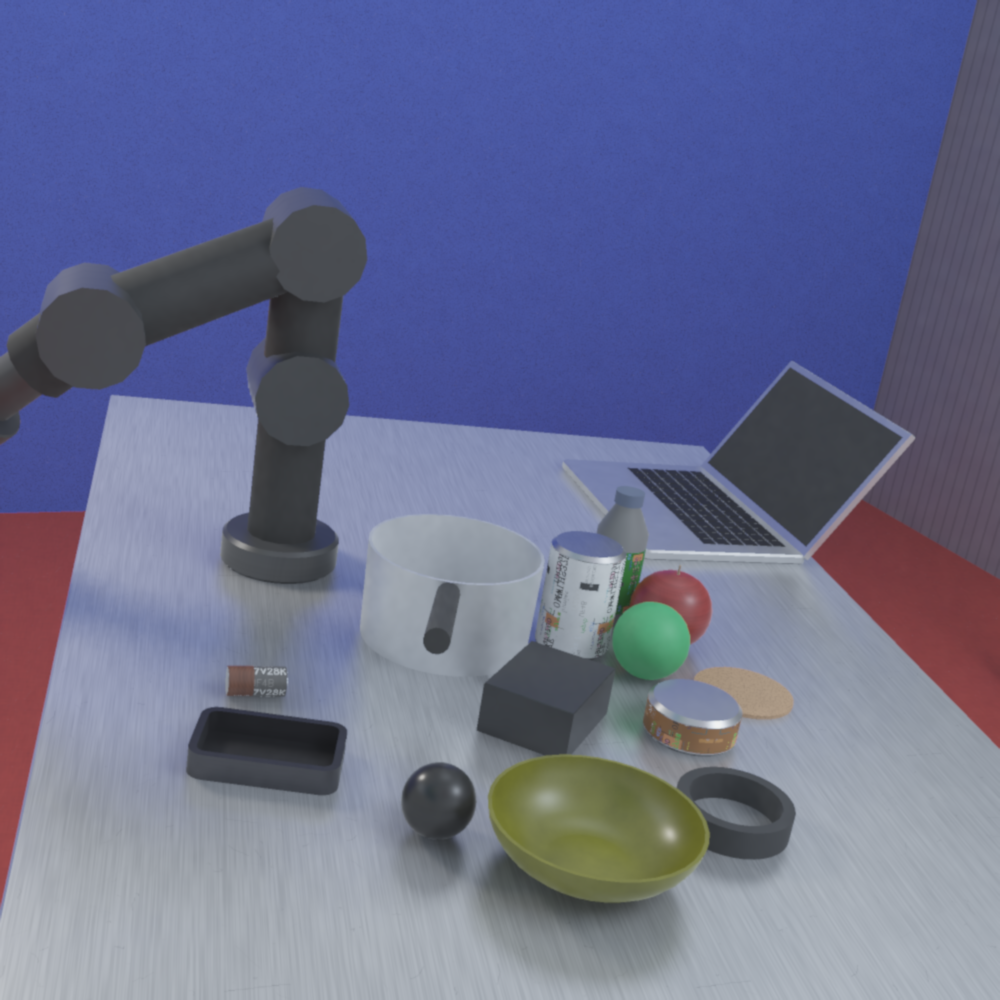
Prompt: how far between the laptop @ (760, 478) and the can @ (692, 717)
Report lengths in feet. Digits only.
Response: 2.3

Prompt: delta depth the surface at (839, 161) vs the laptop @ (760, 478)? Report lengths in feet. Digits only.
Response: 7.5

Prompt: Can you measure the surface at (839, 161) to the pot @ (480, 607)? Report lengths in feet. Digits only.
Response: 10.6

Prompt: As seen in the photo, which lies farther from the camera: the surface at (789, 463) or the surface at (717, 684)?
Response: surface at (789, 463)

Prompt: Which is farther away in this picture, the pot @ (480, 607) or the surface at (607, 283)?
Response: surface at (607, 283)

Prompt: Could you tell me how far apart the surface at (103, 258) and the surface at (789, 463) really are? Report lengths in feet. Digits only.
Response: 6.8

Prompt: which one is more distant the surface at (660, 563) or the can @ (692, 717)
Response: surface at (660, 563)

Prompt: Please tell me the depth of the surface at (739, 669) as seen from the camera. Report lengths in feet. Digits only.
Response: 4.6

